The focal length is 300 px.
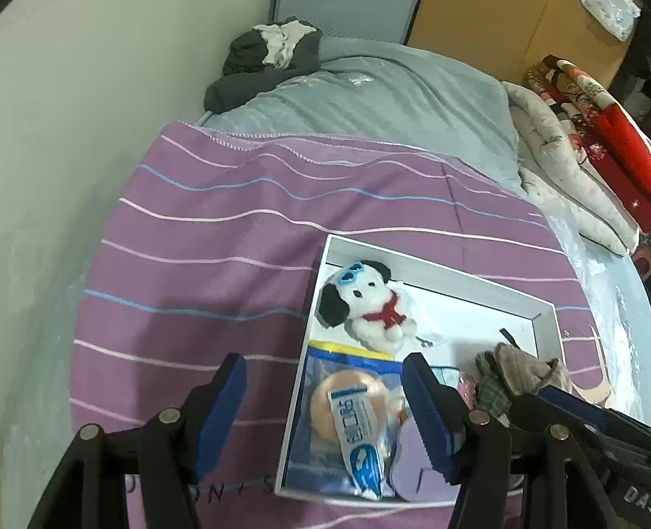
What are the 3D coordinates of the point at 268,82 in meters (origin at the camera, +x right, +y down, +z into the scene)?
(-0.119, -0.387, 0.535)

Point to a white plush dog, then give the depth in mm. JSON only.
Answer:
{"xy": [370, 303], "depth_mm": 216}

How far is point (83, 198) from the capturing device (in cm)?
28.2

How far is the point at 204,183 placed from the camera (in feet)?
0.871

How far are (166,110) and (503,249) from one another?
0.566 m

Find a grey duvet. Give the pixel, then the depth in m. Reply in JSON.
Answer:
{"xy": [375, 92], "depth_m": 0.501}

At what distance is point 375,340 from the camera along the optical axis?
20.9cm

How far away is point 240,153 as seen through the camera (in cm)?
29.6

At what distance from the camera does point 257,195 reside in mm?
251

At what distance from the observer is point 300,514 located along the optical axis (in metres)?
0.143

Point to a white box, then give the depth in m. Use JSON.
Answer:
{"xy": [548, 316], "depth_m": 0.263}

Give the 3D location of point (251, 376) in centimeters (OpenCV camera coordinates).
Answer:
(-4.9, 7.3, 18.0)

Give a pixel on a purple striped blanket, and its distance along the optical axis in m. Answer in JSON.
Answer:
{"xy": [211, 236], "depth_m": 0.229}

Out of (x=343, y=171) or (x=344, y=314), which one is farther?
(x=343, y=171)

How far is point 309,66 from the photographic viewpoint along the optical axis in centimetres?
58.2

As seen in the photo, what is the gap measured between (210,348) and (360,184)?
0.678 feet

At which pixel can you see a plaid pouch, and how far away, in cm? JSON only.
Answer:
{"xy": [514, 371], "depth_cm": 20.4}

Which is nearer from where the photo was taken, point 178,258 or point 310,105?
point 178,258

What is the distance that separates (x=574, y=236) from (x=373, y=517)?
0.541 m

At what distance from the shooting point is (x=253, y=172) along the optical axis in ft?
0.888

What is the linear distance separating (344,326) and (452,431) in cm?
15.9

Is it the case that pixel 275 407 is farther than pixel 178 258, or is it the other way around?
pixel 178 258
